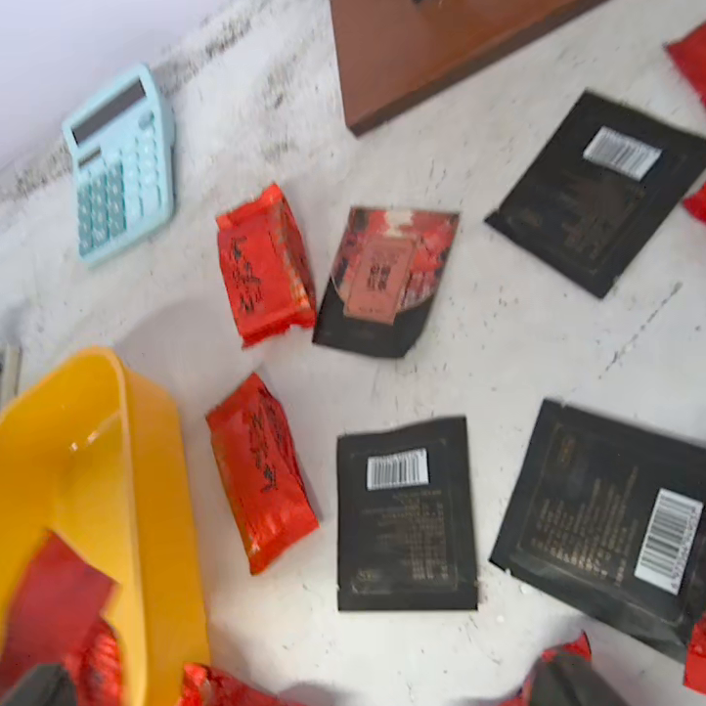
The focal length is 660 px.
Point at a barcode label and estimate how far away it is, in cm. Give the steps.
Pixel: (679, 514)
Edges: (654, 584), (682, 496)
Size in pixels = √((682 - 654)² + (584 - 496)²) = 92 px
Physical size ≈ 3.6 cm
Distance = focal length × physical size / size in pixels = 660 × 3.6 / 92 = 25.8 cm
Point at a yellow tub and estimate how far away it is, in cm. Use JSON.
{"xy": [79, 462], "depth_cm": 51.9}
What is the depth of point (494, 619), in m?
0.305
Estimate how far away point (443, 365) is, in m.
0.362
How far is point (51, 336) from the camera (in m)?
0.612
